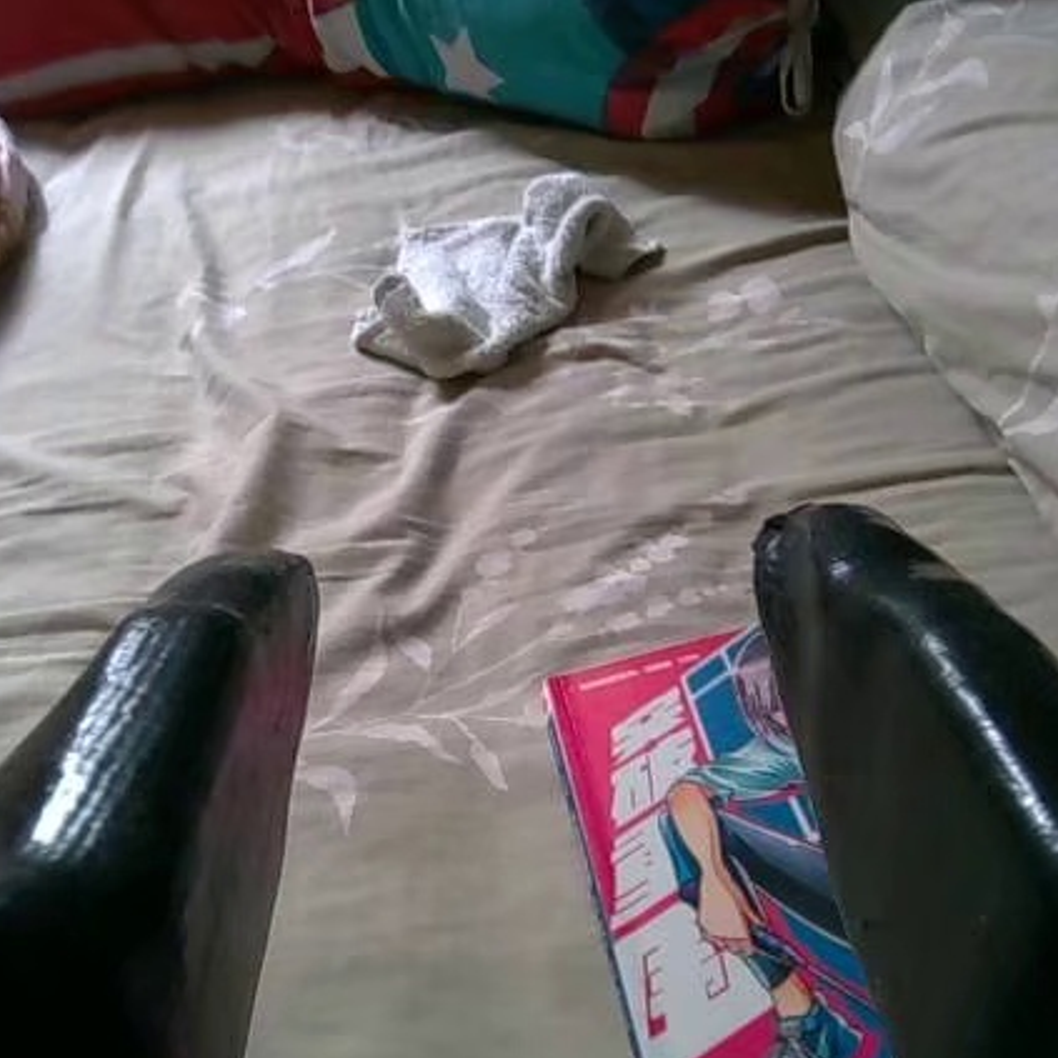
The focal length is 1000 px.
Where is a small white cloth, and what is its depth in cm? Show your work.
Location: (496, 276)
Edges: (366, 354), (599, 194)
Size in pixels = sqrt((599 - 366)**2 + (354 - 194)**2) = 283 px
Real size ~ 17.0 cm
Distance from the camera = focal length * real size / size in pixels = 1000 * 17.0 / 283 = 60.1 cm
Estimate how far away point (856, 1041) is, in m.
0.275
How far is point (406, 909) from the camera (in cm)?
34.4
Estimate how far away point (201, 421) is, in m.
0.582
